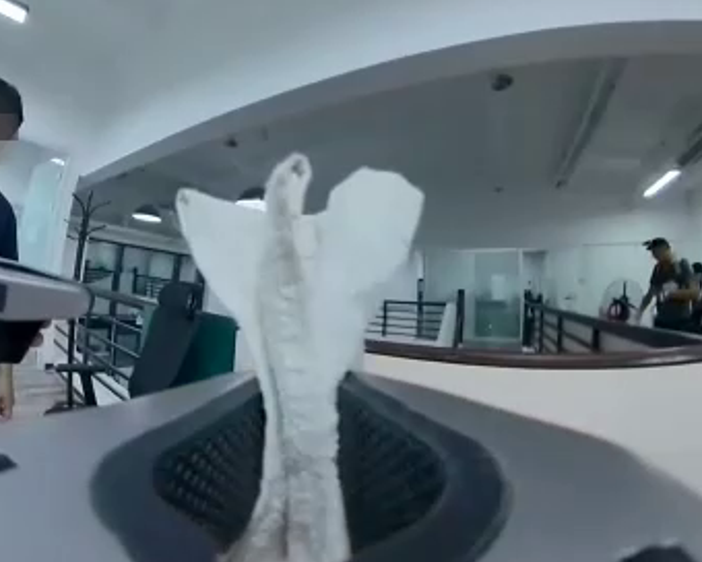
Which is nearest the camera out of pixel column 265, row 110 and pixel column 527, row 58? Pixel column 527, row 58.
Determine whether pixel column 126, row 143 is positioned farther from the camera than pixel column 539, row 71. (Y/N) N.
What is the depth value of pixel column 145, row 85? 2.1 m.
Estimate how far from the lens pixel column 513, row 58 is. 1.0 m.
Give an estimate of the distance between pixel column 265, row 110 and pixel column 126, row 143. 1.5 m.
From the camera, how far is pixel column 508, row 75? 2.0 m.
